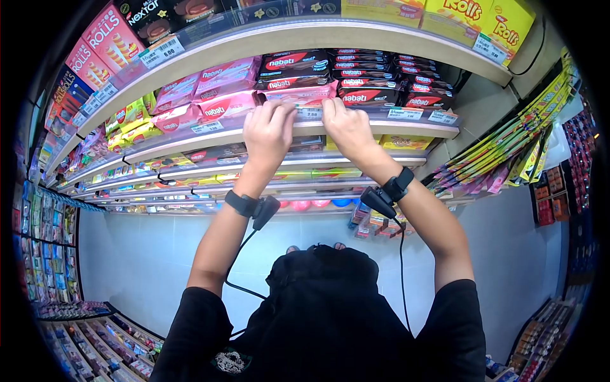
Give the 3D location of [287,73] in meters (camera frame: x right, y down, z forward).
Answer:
(-0.032, -0.203, 0.283)

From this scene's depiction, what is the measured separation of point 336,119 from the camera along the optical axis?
286 mm

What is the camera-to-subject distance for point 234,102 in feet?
1.09

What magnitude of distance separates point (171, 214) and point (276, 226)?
3.429 feet

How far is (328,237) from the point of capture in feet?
4.66

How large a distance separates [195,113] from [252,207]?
0.23 m

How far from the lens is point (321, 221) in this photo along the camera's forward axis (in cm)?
142.4

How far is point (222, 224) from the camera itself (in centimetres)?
31.5

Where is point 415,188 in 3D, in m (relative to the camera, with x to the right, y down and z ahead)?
(0.173, -0.010, 0.275)

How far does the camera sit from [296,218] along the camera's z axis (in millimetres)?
1383

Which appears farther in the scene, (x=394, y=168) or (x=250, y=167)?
(x=250, y=167)

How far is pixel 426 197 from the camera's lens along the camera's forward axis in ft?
0.88

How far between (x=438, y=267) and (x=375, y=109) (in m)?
0.32

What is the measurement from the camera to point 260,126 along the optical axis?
0.956 feet

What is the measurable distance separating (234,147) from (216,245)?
30.6 cm

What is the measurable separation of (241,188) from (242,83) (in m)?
0.19

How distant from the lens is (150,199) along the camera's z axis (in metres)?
1.09

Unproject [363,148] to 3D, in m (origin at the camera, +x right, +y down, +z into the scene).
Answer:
(0.092, -0.073, 0.299)

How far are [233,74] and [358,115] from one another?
0.790 feet
